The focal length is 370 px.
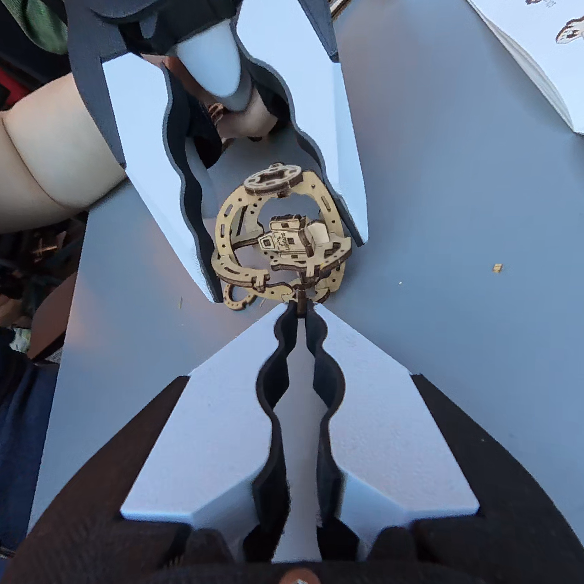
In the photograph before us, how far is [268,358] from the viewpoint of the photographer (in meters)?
0.100

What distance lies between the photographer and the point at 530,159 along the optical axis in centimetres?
14.9

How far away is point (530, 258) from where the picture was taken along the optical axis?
0.132 meters

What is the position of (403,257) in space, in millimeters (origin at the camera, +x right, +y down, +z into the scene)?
(49, -13, 162)

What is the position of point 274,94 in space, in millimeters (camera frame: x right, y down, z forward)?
(-7, -82, 172)

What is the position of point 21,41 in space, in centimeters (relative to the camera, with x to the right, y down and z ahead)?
(-67.0, -60.8, 104.3)

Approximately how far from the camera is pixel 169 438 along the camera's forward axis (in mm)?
76

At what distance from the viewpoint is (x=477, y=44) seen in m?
0.194

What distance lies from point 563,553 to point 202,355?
0.595 ft

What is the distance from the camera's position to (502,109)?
0.168 metres

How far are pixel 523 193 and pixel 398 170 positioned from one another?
0.060m

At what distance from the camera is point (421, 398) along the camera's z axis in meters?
0.084

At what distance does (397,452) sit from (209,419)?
0.135ft

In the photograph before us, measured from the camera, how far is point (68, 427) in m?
0.252

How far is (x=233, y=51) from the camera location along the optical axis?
17.8cm
